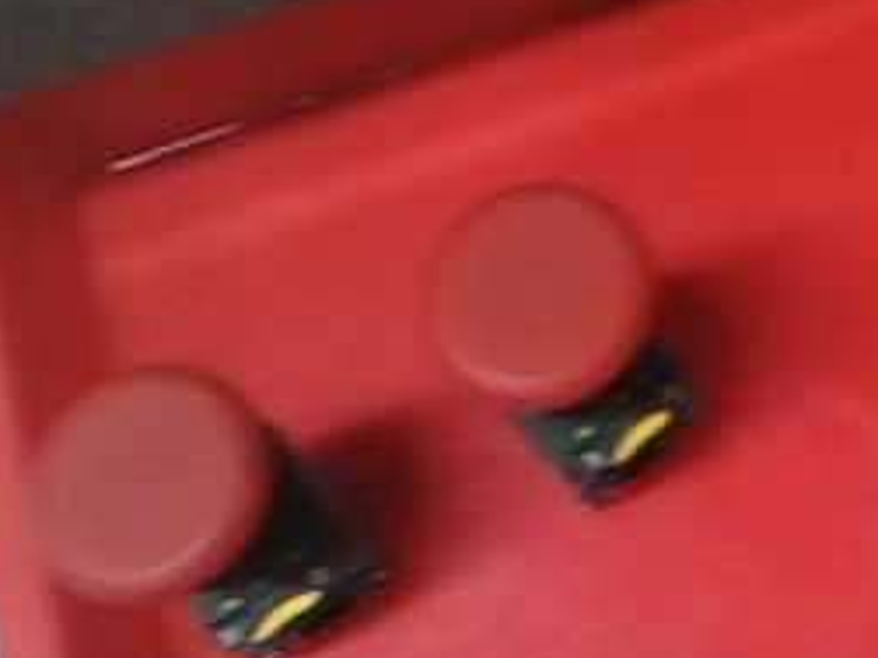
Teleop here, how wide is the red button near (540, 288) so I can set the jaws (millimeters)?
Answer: 35 millimeters
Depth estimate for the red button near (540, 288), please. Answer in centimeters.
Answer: 27 centimeters
